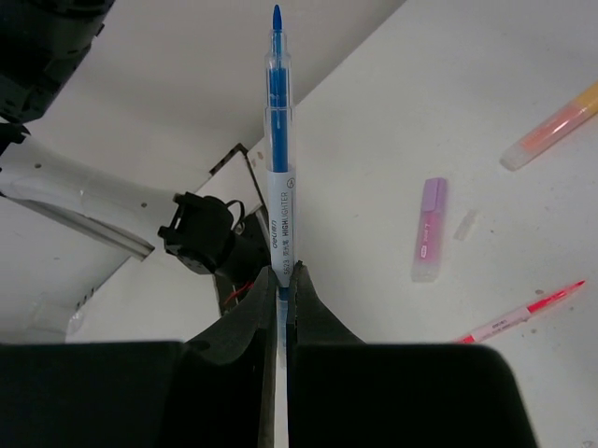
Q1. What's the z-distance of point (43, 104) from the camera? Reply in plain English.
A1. 23.3 centimeters from the camera.

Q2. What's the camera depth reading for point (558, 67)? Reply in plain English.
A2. That's 38.4 centimeters.

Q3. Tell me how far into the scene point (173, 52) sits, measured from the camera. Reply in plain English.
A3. Its depth is about 63.0 centimeters.

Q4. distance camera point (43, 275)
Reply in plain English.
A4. It's roughly 85.6 centimeters from the lens.

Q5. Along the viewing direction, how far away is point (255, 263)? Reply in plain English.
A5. I'd estimate 50.9 centimeters.

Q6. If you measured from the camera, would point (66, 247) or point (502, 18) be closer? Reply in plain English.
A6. I'd say point (502, 18).

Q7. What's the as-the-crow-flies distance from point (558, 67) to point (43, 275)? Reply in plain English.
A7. That's roughly 103.3 centimeters.

